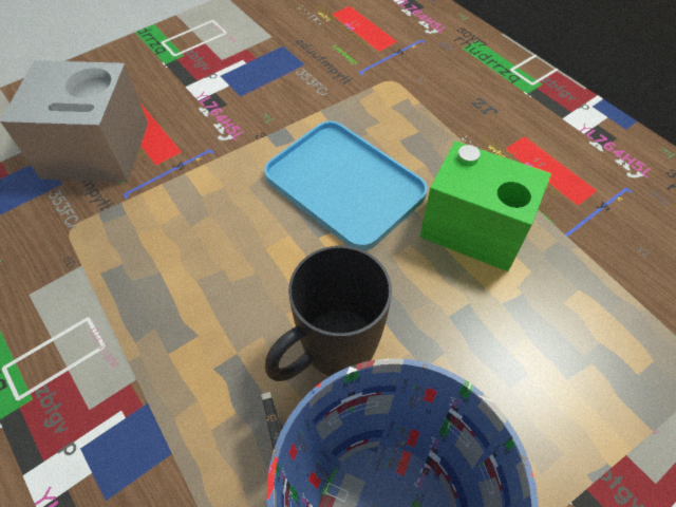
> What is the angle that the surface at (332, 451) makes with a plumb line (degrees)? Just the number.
16
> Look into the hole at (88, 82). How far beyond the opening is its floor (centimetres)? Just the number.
1
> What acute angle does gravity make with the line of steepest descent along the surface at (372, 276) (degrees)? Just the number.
2
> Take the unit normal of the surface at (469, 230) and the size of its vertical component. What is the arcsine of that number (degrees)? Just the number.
0
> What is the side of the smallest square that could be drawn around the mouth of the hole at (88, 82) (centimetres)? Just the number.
4
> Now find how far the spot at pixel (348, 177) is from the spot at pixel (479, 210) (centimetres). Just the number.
15
